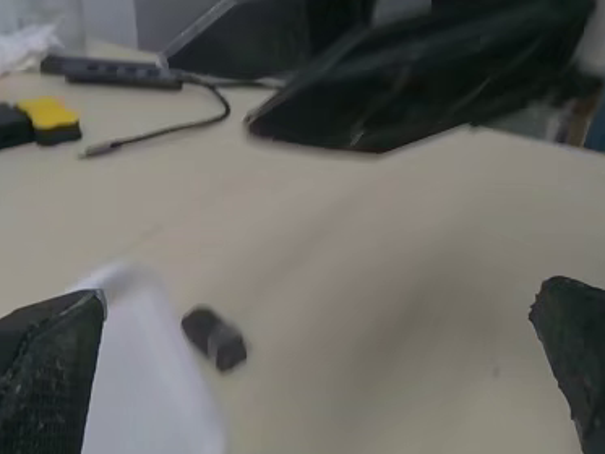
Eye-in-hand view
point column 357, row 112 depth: 13.5 centimetres
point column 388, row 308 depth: 34.0 centimetres
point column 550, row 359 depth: 10.2 centimetres
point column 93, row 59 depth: 66.5 centimetres
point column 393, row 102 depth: 13.9 centimetres
